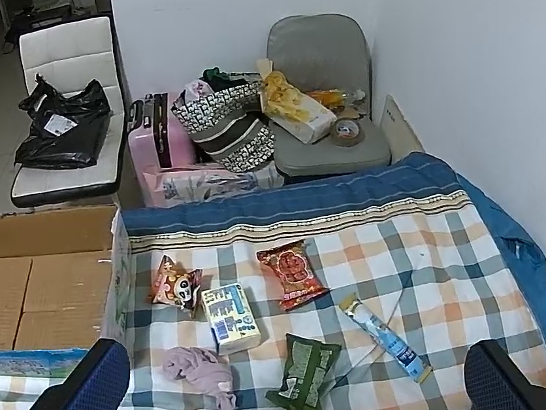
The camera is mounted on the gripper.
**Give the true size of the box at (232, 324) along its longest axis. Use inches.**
About 3.8in.

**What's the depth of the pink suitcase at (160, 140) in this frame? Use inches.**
Depth: 49.1in.

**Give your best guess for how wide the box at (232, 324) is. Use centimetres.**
Around 6.1cm across.

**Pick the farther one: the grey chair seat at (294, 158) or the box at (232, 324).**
Probably the grey chair seat.

